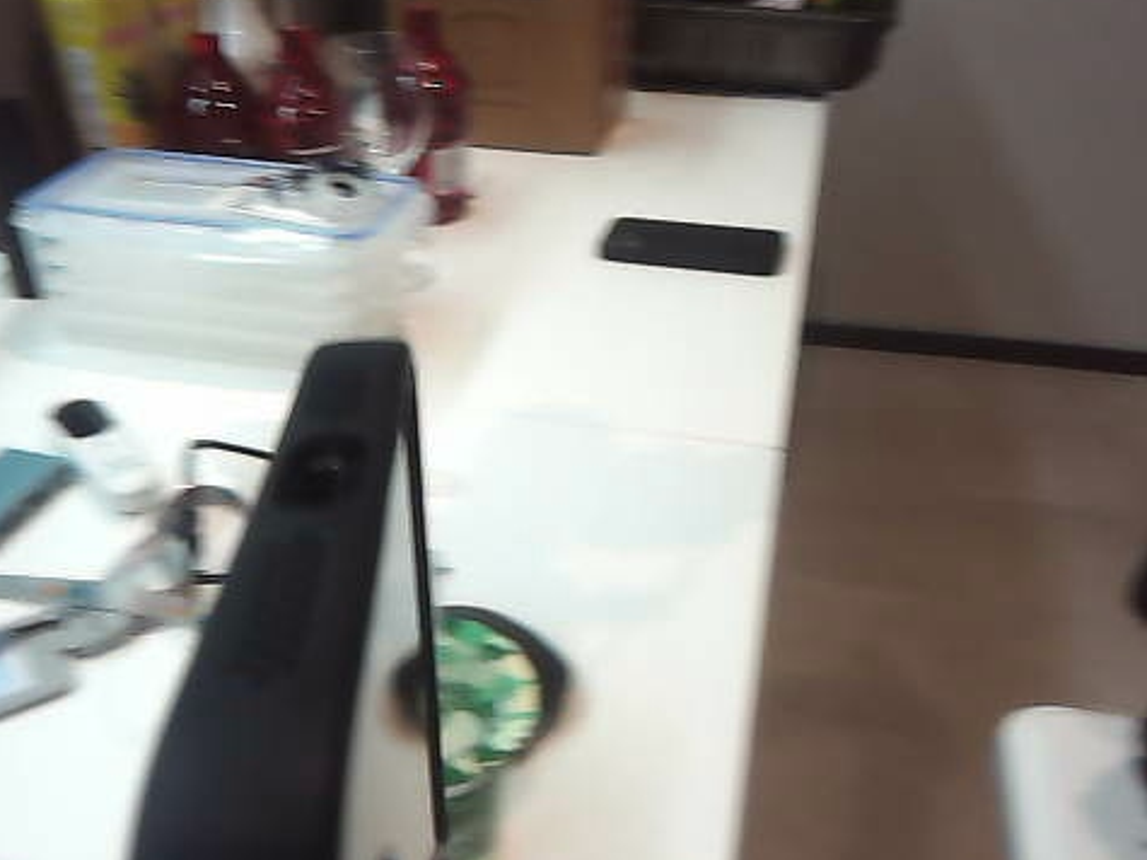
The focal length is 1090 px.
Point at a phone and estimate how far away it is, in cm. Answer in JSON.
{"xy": [638, 242], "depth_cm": 101.0}
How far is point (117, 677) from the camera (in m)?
0.569
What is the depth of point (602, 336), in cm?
87.9
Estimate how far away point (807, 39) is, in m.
1.332
